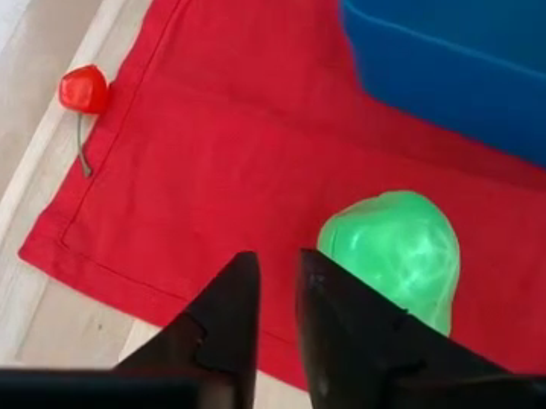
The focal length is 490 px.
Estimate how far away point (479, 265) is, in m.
0.194
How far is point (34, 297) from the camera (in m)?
0.225
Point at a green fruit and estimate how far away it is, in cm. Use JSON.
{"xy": [387, 237], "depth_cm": 16.5}
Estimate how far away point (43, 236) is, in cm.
23.3
